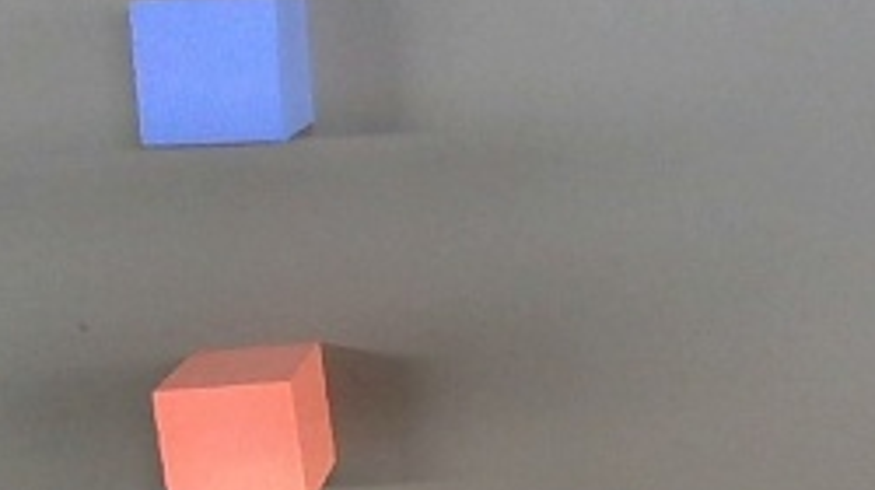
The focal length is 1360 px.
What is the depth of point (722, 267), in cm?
63.0
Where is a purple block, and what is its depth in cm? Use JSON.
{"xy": [218, 64], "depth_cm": 55.8}
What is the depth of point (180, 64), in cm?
55.9
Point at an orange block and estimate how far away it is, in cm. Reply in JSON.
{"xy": [239, 432], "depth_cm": 59.3}
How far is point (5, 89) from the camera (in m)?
0.623
